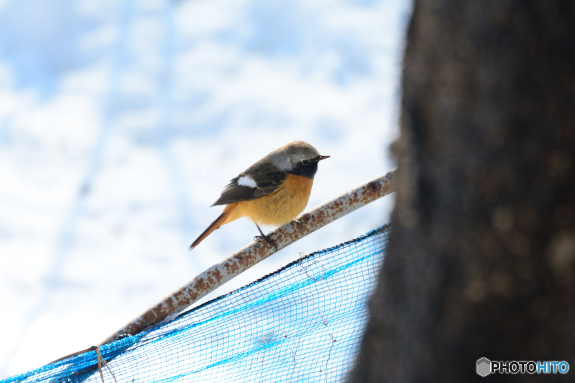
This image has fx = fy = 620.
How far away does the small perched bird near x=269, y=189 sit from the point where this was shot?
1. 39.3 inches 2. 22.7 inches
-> 2
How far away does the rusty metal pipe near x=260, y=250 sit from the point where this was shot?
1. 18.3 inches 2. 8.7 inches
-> 1
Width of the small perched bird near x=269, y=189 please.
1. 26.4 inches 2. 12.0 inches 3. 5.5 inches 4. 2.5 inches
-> 4
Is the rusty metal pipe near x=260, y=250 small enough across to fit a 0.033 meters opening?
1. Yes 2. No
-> 1
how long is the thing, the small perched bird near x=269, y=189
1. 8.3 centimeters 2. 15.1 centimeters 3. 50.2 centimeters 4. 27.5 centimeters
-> 2
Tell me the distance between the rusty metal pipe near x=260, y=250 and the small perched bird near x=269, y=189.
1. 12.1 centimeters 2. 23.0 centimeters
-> 1
